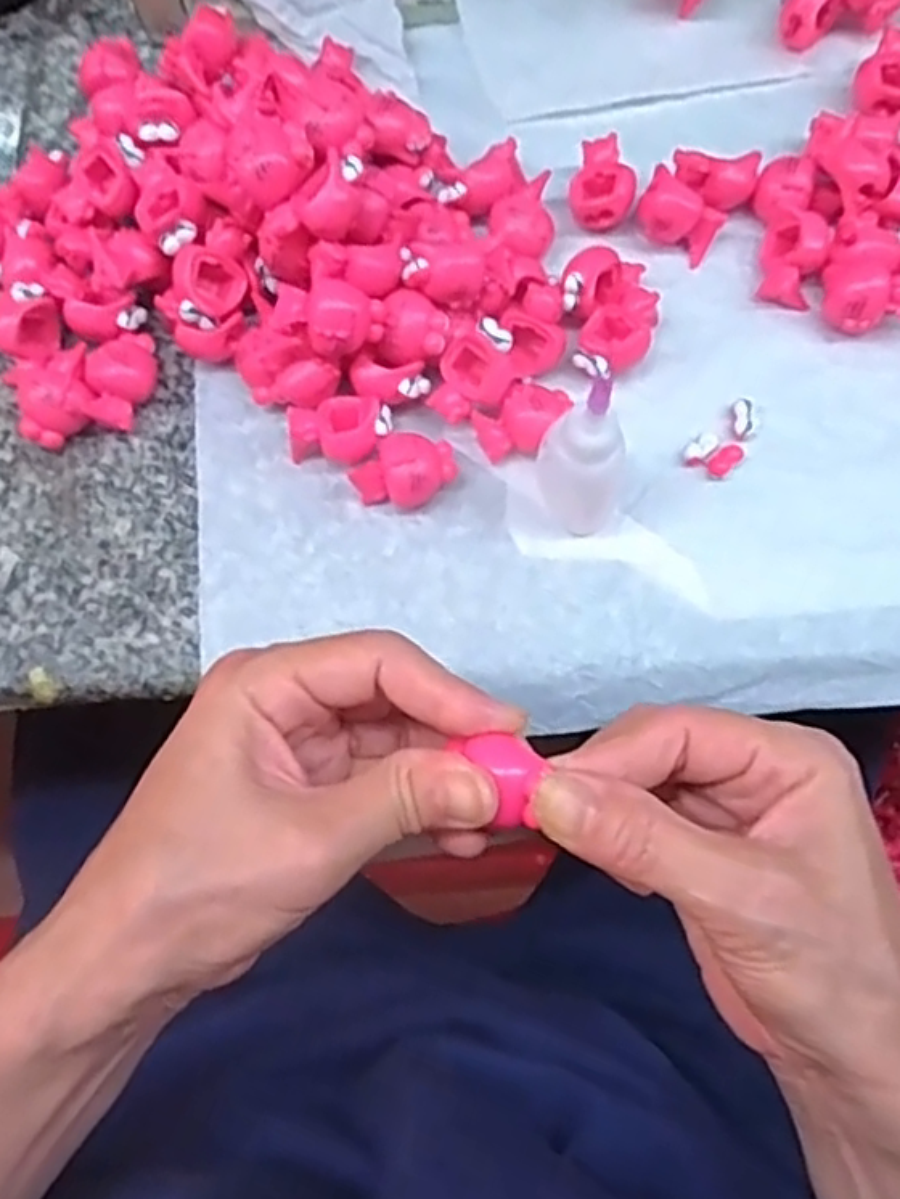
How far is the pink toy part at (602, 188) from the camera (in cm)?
35.4
